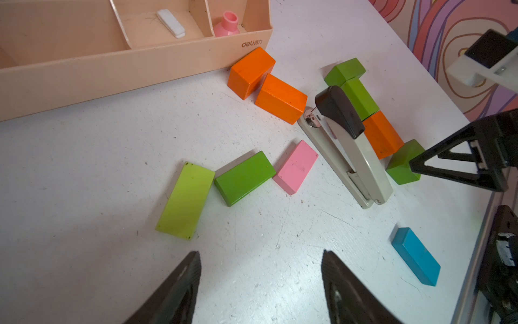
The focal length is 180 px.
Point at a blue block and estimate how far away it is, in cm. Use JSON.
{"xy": [407, 244], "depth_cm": 22.3}
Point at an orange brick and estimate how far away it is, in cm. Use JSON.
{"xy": [249, 71], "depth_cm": 21.5}
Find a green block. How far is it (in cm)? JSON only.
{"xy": [249, 174], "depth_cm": 18.6}
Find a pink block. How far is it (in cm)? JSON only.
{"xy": [290, 177], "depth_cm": 20.1}
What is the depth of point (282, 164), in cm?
22.0
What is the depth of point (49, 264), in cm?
12.9
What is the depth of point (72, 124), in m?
0.162
